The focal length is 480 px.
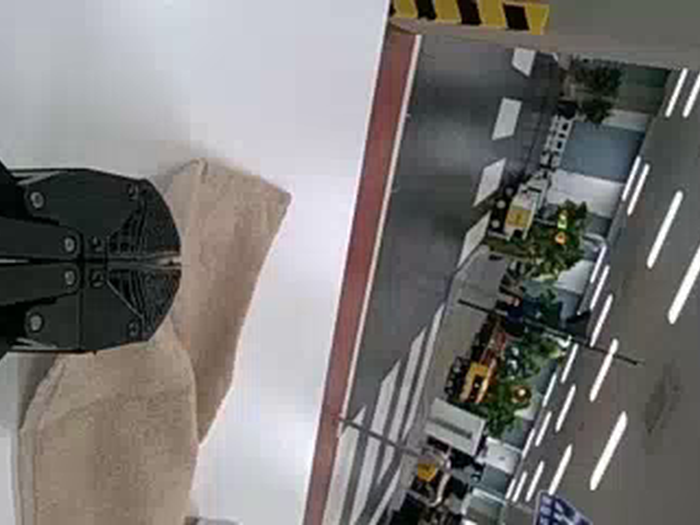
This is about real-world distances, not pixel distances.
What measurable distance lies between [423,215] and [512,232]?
520.2 centimetres

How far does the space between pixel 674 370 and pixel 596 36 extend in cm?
473.5

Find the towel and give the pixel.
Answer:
[110, 438]

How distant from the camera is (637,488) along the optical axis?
16.694 feet

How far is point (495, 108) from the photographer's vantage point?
597.2 centimetres

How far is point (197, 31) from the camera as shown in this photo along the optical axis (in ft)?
1.088

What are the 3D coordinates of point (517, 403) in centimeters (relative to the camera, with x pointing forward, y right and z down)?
(1059.8, 371.5, 313.6)

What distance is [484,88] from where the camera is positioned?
5.082m

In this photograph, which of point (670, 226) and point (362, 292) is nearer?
point (362, 292)

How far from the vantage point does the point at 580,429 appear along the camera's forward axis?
8772mm

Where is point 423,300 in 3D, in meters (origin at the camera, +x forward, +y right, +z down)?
(5.598, 0.857, 0.448)

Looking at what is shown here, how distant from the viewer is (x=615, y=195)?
521.68 inches

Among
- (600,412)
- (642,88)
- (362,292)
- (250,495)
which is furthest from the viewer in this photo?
(642,88)

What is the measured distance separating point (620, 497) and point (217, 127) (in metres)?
6.676

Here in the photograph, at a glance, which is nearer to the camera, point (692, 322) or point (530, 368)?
point (692, 322)

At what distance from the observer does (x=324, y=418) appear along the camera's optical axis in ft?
11.601

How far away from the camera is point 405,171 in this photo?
3.461 metres

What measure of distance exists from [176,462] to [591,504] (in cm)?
774.4
